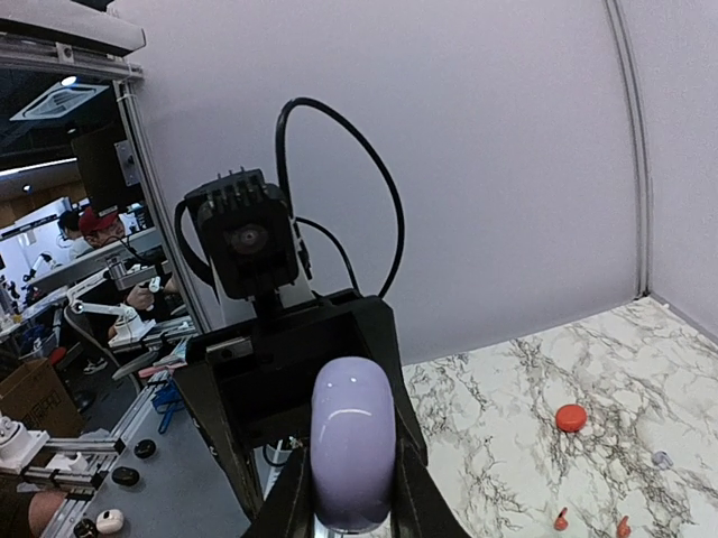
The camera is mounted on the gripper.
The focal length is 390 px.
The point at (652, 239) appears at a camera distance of 69.9 cm.
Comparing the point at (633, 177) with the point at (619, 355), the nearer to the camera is the point at (619, 355).
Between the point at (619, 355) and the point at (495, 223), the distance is 35.6 cm.
